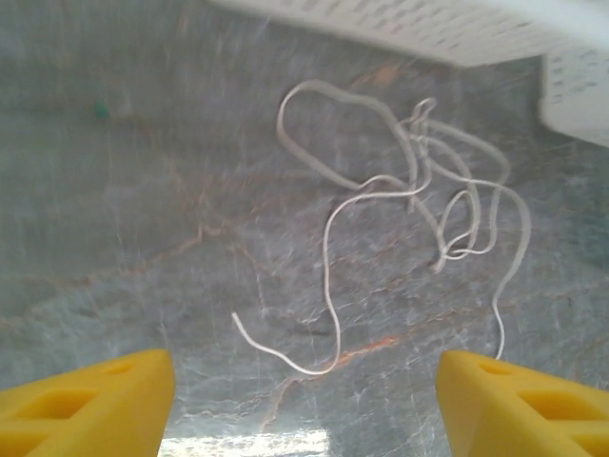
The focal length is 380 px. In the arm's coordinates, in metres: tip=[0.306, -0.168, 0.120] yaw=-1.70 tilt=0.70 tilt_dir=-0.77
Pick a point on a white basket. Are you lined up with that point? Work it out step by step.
White basket: pixel (574, 109)
Where the gripper would land, going straight down: (214, 316)
Gap right in the picture ~ 0.248 m
Gap up in the picture ~ 0.133 m
Picture right, in the arm's axes = (cos(yaw), sin(yaw)) = (cos(-1.70), sin(-1.70)) = (-0.129, -0.992)
Picture up, in the arm's axes = (-sin(yaw), cos(yaw)) = (0.992, -0.129)
Move = gap right * picture right + gap up * picture up = 0.248 * (-0.129, -0.992) + 0.133 * (0.992, -0.129) = (0.100, -0.263) m
New position = tip + move = (0.306, -0.168) + (0.100, -0.263) = (0.406, -0.431) m
Distance to move = sqrt(0.100**2 + (-0.263)**2) = 0.281 m
Lined up (within 0.02 m)? 0.281 >= 0.02, so no
